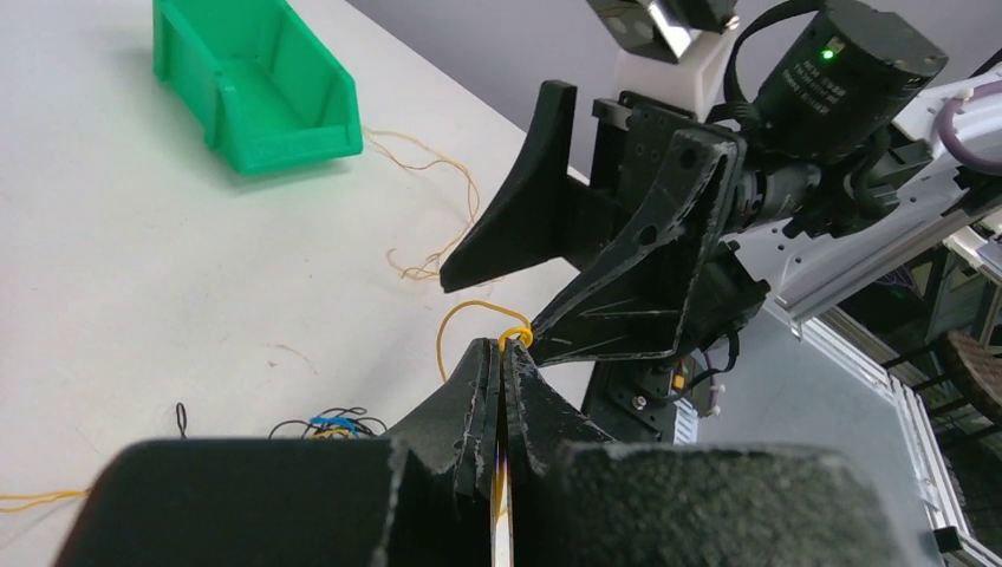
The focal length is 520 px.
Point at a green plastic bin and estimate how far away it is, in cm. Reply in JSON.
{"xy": [259, 79], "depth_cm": 51.9}
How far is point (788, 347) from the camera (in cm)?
72.6
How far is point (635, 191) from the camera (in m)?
0.25
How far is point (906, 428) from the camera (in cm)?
75.8
